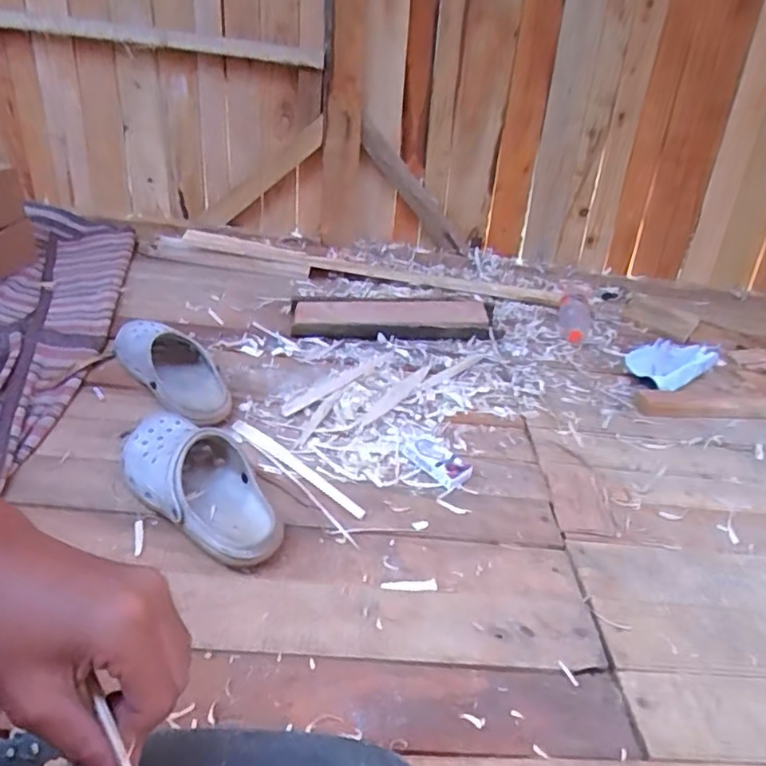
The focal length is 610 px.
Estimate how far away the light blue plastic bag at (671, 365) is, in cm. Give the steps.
Edge pixels: (626, 354), (712, 368)
Real size ≈ 18.2 cm
Size in pixels = sqrt((712 - 626)^2 + (368 - 354)^2) = 87 px
Depth = focal length * real size / size in pixels = 610 * 18.2 / 87 = 127.6 cm
